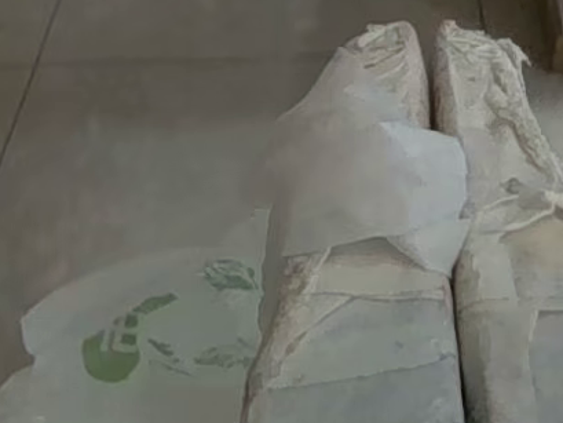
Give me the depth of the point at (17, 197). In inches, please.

About 42.0 in.

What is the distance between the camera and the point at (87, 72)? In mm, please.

About 1187 mm.

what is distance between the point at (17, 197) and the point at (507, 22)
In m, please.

About 0.662 m.

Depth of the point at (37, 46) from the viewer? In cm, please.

About 123.4 cm.

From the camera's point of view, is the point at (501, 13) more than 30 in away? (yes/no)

Yes.

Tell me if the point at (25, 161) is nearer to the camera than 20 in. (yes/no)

No.

